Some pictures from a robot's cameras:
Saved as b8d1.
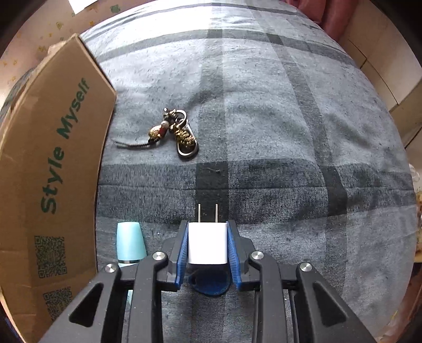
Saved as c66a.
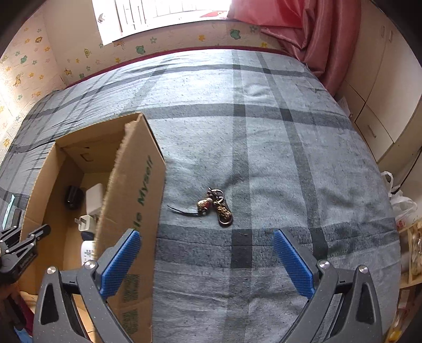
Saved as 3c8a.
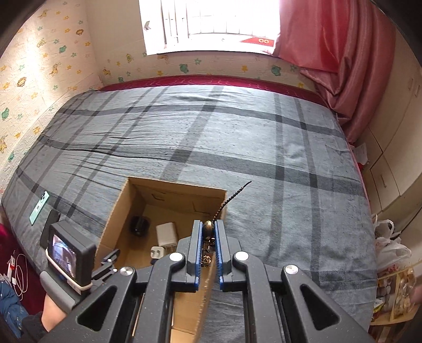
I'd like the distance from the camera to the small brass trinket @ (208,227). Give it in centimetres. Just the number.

11.8

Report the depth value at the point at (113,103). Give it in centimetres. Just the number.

79.5

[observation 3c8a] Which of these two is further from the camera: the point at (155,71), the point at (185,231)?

point at (155,71)

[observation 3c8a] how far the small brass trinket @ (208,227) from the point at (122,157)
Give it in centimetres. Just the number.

53.5

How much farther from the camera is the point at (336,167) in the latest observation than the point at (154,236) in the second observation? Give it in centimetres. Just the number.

23.7

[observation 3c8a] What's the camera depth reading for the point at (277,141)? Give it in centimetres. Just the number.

52.5

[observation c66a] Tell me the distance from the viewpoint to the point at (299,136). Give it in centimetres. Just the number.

29.3

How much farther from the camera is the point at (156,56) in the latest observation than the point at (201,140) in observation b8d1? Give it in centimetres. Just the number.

82.6

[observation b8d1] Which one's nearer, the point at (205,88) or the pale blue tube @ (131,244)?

pale blue tube @ (131,244)

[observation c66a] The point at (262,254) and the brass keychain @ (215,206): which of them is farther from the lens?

brass keychain @ (215,206)

